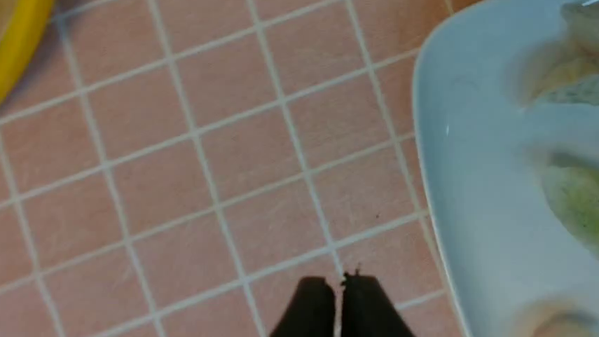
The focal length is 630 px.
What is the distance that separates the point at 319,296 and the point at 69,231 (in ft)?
0.825

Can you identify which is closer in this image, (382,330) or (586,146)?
(382,330)

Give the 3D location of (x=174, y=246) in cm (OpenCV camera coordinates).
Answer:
(-6.3, 4.0, 32.3)

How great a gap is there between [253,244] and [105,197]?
0.079m

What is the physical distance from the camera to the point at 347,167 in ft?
1.052

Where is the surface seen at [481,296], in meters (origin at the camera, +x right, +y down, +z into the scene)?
(0.090, 0.063, 0.309)

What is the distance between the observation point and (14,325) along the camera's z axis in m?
0.326

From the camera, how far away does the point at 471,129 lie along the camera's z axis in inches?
12.31

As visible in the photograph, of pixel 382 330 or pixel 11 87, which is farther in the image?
pixel 11 87

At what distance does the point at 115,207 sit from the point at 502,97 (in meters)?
0.203

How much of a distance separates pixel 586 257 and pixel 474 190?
63 mm

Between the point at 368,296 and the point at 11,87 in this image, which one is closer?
the point at 368,296

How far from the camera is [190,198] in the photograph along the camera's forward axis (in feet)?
1.063

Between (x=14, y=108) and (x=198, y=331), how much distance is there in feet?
0.484

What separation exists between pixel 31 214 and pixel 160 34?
0.113m

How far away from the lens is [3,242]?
328 millimetres

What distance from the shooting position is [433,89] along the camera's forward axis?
12.03 inches

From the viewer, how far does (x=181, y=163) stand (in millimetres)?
325

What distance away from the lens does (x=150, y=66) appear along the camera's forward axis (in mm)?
328

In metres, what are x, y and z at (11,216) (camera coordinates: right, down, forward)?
(-0.146, 0.025, 0.328)

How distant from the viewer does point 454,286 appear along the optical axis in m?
0.302
